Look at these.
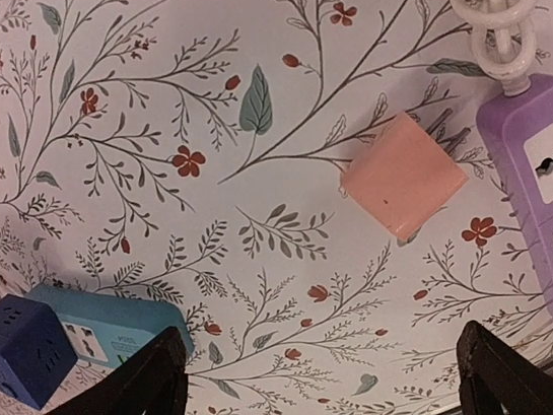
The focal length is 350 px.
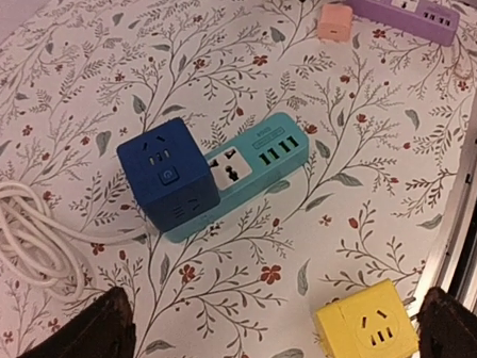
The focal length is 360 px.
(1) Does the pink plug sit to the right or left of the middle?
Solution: right
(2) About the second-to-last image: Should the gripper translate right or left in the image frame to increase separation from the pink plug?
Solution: left
